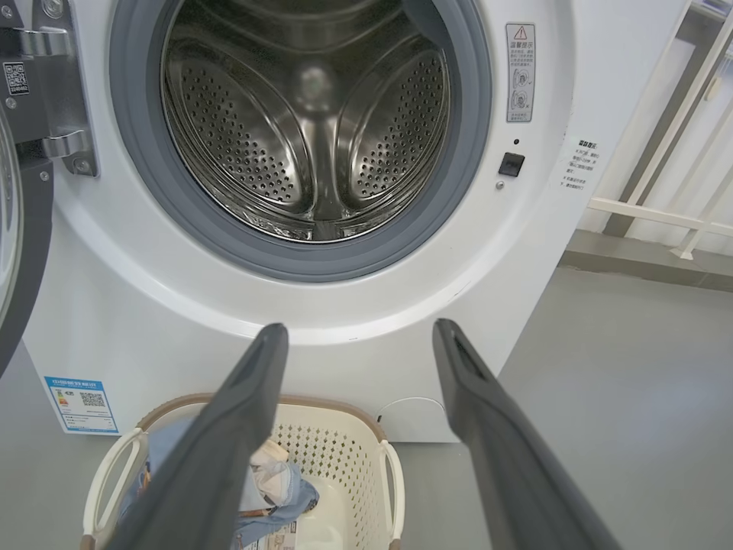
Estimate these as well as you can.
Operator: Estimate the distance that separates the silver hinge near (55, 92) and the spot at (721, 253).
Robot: 1985 millimeters.
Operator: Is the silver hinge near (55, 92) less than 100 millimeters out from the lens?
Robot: No.
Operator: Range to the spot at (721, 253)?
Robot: 1419 millimeters.
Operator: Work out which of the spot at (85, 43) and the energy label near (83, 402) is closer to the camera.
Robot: The spot at (85, 43).
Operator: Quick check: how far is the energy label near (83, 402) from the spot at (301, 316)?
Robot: 293 millimeters.
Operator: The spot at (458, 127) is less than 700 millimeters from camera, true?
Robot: Yes.
